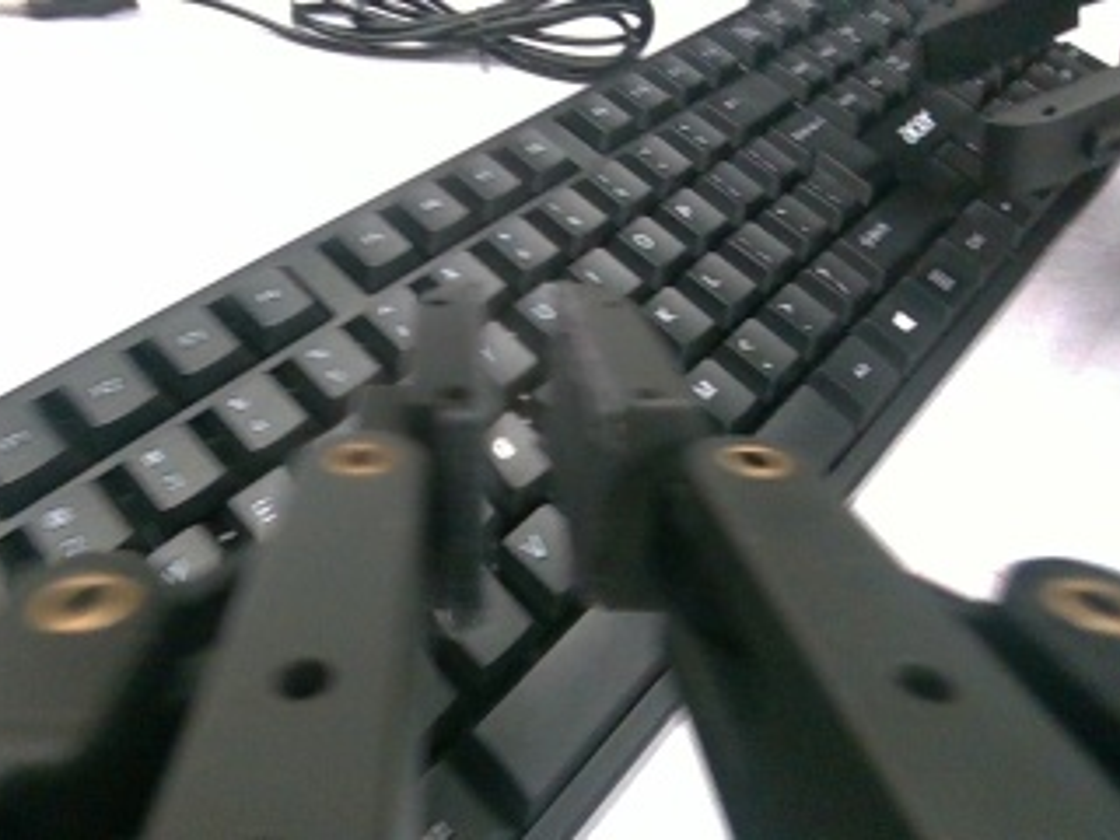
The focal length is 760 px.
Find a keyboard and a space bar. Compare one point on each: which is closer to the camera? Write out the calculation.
Keyboard: at (701, 187), depth ~ 20.5 cm
Space bar: at (540, 729), depth ~ 12.5 cm
Comparison: 12.5 < 20.5
Closer to the camera: space bar
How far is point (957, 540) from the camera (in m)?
0.180
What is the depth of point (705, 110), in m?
0.225
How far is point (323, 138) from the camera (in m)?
0.227
